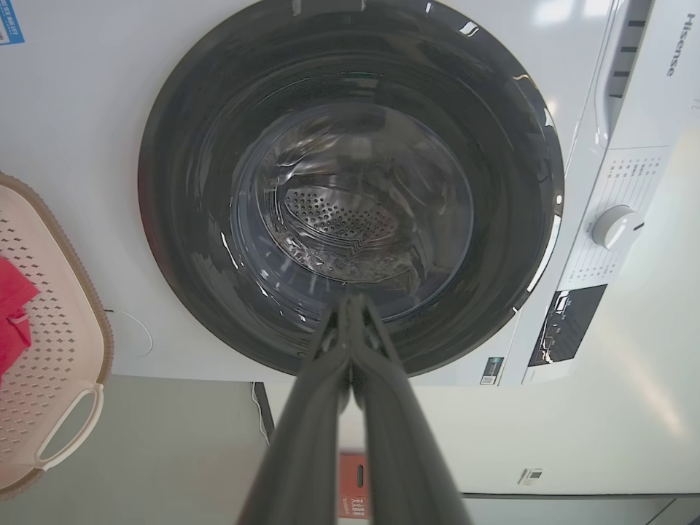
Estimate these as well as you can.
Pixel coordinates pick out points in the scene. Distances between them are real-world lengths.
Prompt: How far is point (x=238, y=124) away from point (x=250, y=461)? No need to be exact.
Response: 133 cm.

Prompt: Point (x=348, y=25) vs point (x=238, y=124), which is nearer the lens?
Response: Point (x=348, y=25).

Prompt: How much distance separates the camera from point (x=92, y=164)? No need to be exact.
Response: 42 cm.

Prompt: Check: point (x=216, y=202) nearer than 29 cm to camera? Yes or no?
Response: No.

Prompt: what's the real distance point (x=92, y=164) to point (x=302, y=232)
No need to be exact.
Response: 27 cm.

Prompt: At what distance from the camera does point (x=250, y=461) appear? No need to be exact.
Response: 133 cm.

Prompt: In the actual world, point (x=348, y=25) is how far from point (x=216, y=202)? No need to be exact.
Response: 24 cm.

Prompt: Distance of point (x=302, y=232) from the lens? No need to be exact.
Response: 48 cm.

